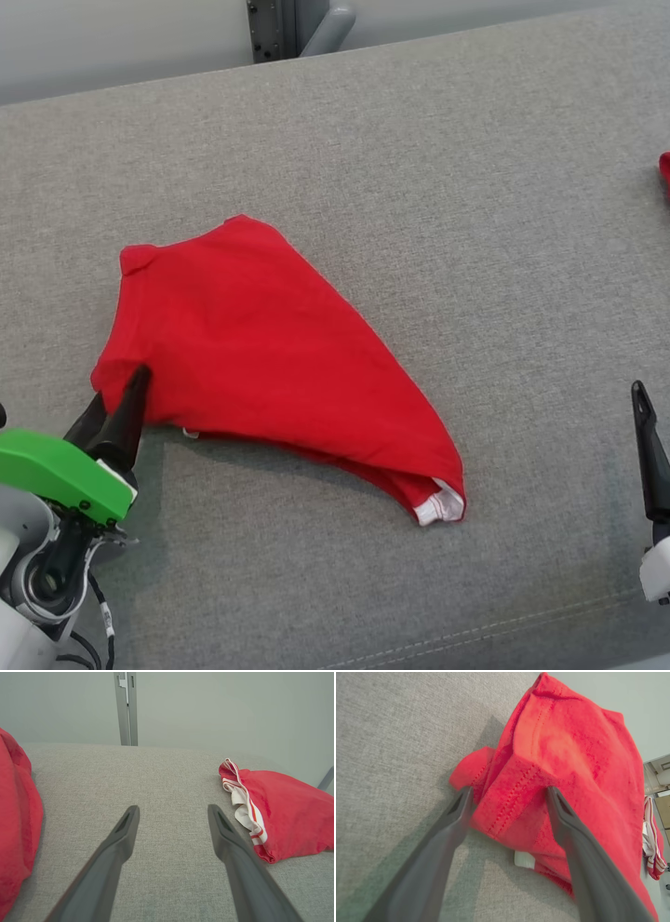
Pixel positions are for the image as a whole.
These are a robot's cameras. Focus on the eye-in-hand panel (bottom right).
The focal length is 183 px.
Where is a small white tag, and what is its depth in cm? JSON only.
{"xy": [524, 859], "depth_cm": 12.9}
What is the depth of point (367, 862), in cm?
7.8
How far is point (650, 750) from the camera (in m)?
0.866
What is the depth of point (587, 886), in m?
0.062
